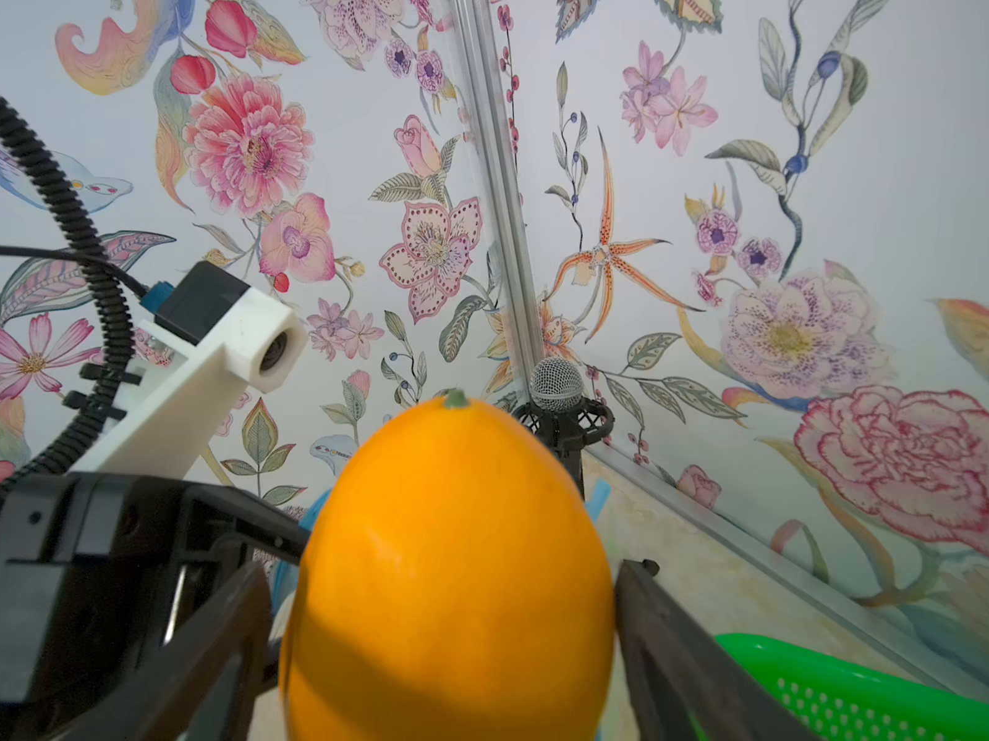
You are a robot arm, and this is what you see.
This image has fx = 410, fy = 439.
Compared with the jaws, the green basket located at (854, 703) is off to the right.
To line up on the green basket, the camera view shows the gripper should go down.
In the pointing direction, the distance still to close between the jaws and the green basket is 81 millimeters.
